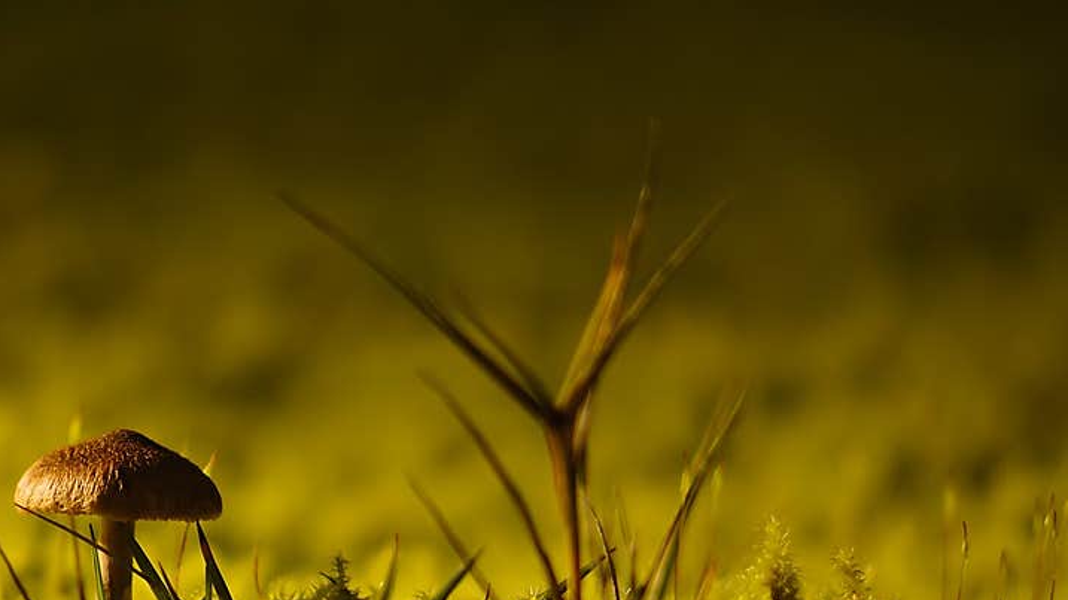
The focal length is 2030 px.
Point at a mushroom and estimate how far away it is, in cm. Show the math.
Pixel: (119, 500)
Edges: (42, 456), (209, 518)
Size in pixels = sqrt((209 - 42)^2 + (518 - 456)^2) = 178 px
Real size ≈ 1.7 cm
Distance = focal length * real size / size in pixels = 2030 * 1.7 / 178 = 19.4 cm
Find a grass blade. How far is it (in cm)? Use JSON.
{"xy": [219, 582], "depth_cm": 19.5}
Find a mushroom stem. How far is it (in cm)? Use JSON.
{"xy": [118, 578], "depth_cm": 20.5}
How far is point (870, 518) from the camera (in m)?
0.273
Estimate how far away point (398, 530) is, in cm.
26.5
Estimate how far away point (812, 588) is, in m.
0.207
